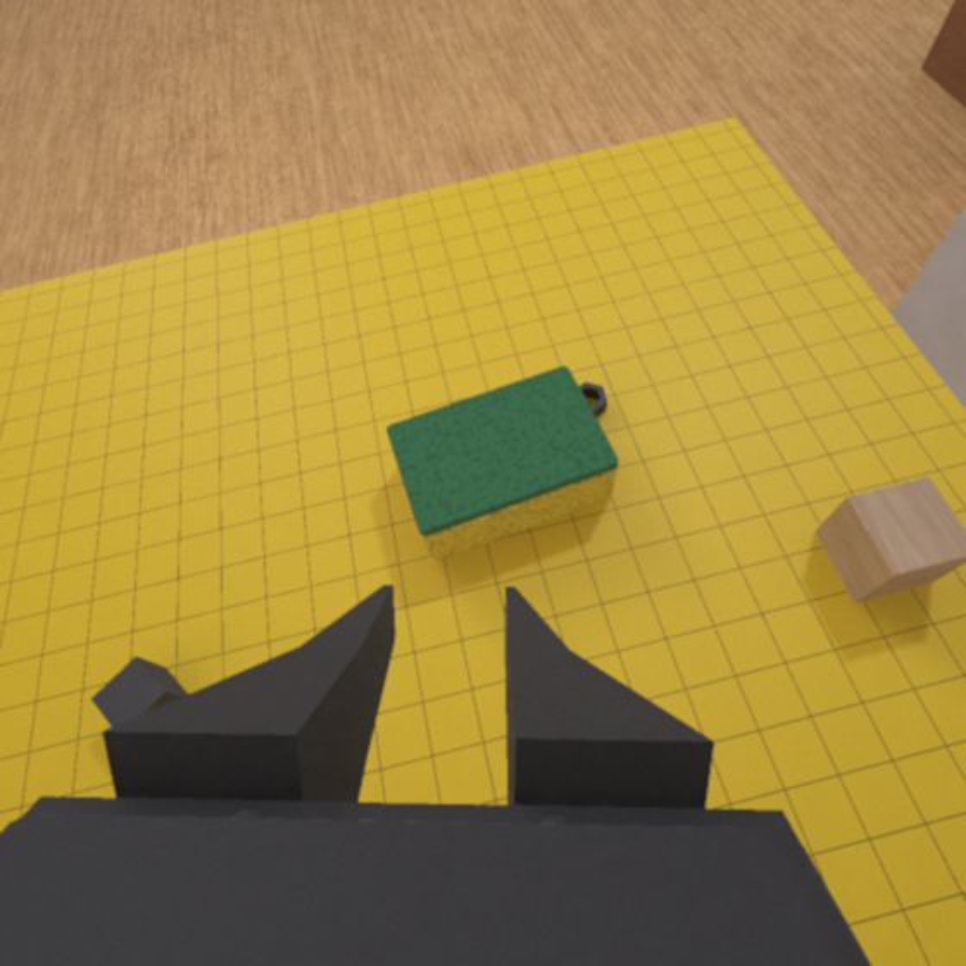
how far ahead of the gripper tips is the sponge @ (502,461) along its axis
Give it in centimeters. 17.0 cm
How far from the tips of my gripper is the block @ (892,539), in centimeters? 22.6 cm
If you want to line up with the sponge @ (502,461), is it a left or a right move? right
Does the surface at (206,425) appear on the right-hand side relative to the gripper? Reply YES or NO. NO
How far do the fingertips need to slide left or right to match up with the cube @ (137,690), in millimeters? left by 155 mm
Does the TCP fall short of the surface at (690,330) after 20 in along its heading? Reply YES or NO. NO
